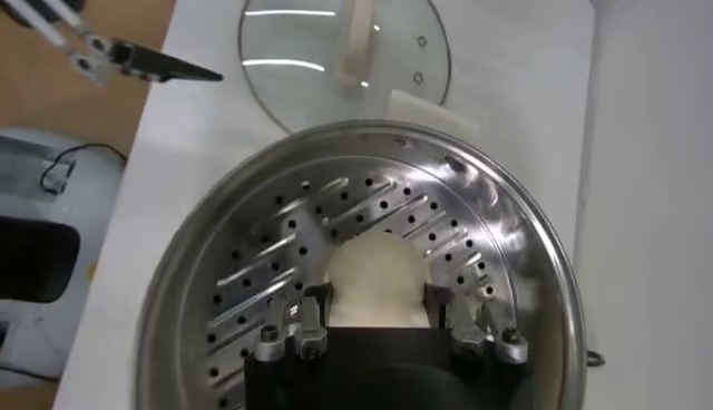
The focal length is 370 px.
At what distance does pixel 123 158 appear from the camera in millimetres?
945

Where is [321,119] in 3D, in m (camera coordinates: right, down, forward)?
(-0.050, -0.110, 0.462)

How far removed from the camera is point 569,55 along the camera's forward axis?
0.558m

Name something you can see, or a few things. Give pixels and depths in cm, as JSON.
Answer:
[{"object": "baozi", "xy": [379, 273], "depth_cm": 22.9}]

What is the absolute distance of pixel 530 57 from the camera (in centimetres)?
54.1

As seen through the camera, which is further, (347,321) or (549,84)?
(549,84)

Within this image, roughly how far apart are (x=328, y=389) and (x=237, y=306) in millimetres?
177

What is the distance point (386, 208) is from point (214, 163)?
9.25 inches

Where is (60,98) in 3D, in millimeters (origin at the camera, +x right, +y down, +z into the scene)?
(-878, -316, 1059)

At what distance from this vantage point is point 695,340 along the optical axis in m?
0.359

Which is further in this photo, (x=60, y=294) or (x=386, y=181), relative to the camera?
(x=60, y=294)

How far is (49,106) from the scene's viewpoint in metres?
1.050

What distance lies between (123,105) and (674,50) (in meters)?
1.283

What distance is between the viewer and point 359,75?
17.87 inches

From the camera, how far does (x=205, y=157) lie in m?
0.429

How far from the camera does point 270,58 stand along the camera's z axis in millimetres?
457

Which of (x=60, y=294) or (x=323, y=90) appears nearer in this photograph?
(x=323, y=90)

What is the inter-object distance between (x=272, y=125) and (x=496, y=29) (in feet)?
1.172
